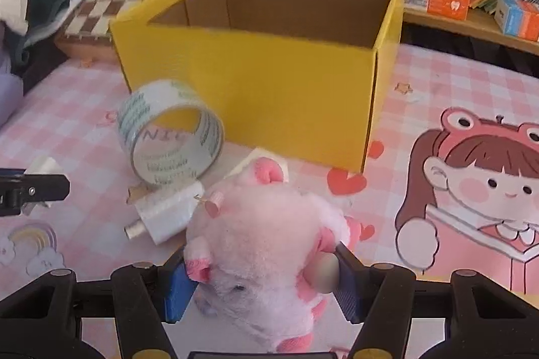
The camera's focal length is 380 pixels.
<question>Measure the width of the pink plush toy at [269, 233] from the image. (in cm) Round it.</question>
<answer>5 cm, roughly.</answer>
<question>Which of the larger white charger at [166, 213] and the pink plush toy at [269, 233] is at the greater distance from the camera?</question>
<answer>Farther: the larger white charger</answer>
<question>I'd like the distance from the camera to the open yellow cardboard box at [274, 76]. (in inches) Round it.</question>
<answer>Roughly 11 in.</answer>
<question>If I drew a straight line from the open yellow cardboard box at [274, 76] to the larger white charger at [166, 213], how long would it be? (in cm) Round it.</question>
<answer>I'd say 13 cm.</answer>
